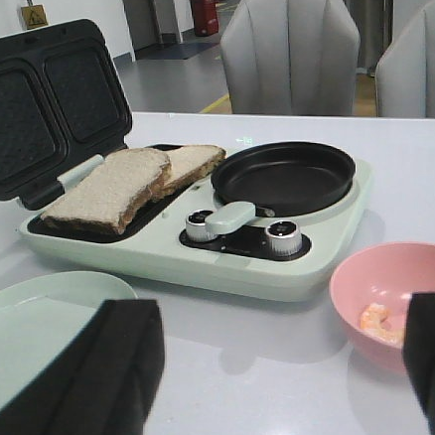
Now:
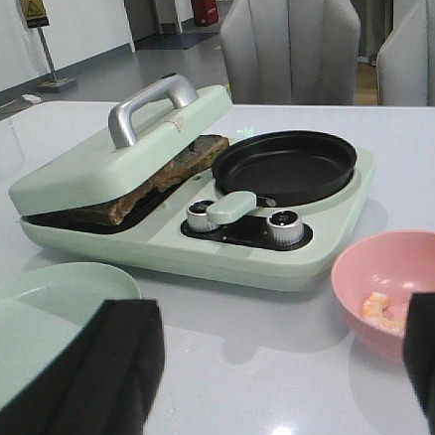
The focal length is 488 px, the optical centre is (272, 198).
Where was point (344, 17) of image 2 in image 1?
[343, 29]
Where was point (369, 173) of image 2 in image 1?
[368, 184]
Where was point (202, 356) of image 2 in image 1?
[199, 366]
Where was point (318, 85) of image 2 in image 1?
[317, 96]
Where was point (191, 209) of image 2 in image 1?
[190, 218]
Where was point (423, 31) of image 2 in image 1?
[422, 43]
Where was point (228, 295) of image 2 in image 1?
[227, 305]
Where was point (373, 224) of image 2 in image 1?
[372, 235]
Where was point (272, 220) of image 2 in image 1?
[271, 231]
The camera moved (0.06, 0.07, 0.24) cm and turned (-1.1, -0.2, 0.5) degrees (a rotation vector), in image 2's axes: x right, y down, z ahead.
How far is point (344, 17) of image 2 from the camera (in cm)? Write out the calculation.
Same point in image 1: (343, 29)
Lens distortion: small
Without the rotation = (343, 29) rotated by (1.1, 0.2, -0.5) degrees = (344, 18)
Shift in y = 18 - 17 = 1 px, too small to triangulate
Depth ≈ 163.9 cm
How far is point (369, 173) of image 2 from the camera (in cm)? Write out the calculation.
Same point in image 1: (368, 184)
Lens distortion: small
Without the rotation = (368, 184) rotated by (1.1, 0.2, -0.5) degrees = (370, 174)
Shift in x = 370 - 369 = 1 px, too small to triangulate
Depth ≈ 55.0 cm
